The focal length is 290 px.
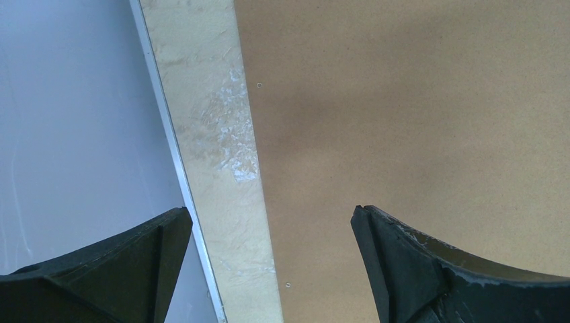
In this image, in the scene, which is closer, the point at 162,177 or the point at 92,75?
the point at 92,75

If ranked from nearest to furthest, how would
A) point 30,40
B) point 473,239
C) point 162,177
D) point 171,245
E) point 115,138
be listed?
point 171,245 < point 30,40 < point 473,239 < point 115,138 < point 162,177

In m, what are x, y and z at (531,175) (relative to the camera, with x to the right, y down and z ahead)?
(0.193, 0.009, 0.227)

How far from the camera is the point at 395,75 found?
0.234 m

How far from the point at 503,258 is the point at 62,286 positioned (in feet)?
0.983

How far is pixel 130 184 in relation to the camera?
10.94 inches

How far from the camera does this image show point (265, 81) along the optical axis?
25.7cm

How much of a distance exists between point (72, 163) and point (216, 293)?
191mm

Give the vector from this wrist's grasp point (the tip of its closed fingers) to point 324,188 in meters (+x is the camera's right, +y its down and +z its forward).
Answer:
(0.040, -0.003, 0.116)

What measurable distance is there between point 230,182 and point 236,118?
62 mm

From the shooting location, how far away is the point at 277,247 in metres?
0.285

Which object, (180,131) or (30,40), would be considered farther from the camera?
(180,131)

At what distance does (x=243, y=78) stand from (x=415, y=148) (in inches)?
6.36

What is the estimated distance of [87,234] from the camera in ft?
0.742

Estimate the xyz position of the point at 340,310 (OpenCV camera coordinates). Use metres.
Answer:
(0.051, 0.144, 0.284)

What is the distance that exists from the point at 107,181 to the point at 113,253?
0.200 metres

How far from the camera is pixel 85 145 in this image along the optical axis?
0.237 metres

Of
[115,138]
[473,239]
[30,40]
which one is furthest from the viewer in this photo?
[115,138]

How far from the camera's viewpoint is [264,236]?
0.286 meters

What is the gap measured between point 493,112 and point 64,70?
34.3cm

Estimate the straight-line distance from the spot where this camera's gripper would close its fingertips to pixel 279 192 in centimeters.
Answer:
12.6

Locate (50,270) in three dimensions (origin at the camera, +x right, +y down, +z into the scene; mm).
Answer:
(-57, 26, 69)

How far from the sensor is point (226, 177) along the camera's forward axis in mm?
282

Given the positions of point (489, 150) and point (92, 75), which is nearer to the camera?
point (489, 150)

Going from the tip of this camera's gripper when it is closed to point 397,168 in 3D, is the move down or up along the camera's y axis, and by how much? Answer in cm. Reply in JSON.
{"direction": "up", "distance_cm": 2.1}

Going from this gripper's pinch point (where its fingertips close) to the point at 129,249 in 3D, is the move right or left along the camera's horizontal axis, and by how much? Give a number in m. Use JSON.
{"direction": "left", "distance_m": 0.044}

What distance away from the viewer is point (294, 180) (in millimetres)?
268
